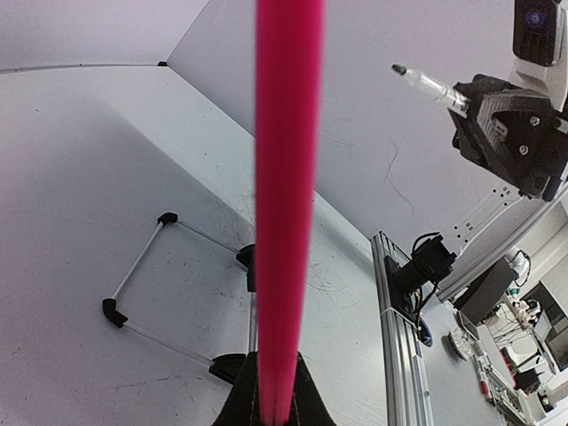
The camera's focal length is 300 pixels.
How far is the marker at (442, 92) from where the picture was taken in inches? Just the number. 4.9
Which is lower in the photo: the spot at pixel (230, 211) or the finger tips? the finger tips
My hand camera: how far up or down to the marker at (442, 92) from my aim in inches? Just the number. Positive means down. -3.3
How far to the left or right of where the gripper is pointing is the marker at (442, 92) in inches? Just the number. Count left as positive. -3.2
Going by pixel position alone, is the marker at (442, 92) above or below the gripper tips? above
